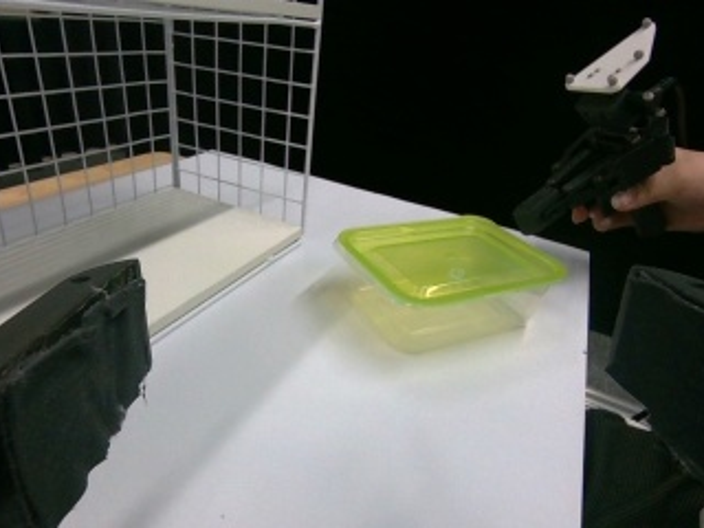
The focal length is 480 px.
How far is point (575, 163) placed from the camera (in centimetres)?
41.3

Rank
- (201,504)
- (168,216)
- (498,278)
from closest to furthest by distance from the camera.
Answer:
(201,504) < (498,278) < (168,216)

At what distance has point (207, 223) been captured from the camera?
42.8 centimetres

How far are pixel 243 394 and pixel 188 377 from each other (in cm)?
3.5

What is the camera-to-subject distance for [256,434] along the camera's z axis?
246 mm

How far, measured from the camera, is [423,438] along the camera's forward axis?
0.259 meters

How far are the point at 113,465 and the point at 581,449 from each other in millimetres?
244

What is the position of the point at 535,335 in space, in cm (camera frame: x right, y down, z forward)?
(13.8, 5.4, 36.5)

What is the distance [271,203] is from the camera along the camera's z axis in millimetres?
513

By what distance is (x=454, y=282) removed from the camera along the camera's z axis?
12.37 inches

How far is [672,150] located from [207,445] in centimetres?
39.4

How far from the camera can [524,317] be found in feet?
1.269

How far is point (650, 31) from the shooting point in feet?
1.169

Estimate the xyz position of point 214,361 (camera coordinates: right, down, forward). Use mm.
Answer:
(-85, 60, 290)

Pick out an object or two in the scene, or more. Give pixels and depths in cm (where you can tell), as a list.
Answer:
- white wire basket (243,75)
- yellow-green lidded plastic container (452,265): 37.0 cm

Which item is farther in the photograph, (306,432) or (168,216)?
(168,216)

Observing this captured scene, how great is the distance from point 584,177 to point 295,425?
1.000 feet

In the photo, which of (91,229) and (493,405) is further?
(91,229)
